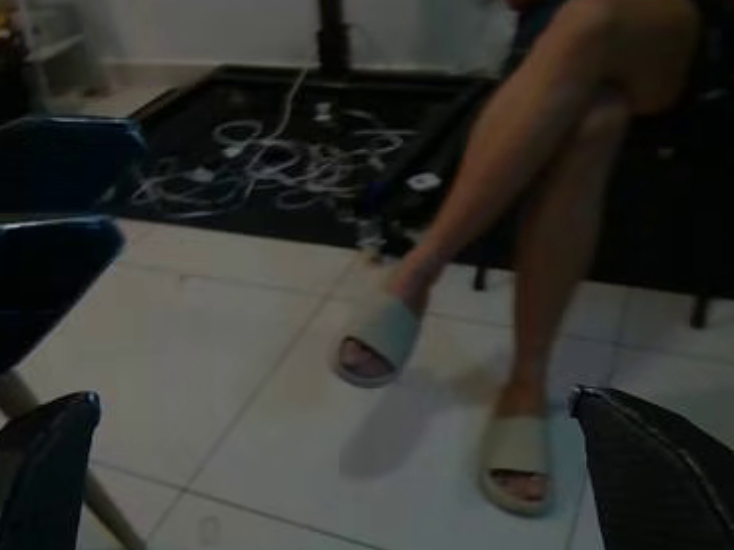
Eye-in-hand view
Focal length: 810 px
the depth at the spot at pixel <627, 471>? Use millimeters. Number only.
98

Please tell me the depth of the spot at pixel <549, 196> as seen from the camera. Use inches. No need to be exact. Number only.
45

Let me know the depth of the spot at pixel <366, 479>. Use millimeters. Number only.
1177

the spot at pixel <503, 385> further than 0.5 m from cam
yep

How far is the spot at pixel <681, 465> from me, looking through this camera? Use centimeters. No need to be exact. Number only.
9

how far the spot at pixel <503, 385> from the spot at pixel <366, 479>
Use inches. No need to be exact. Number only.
10

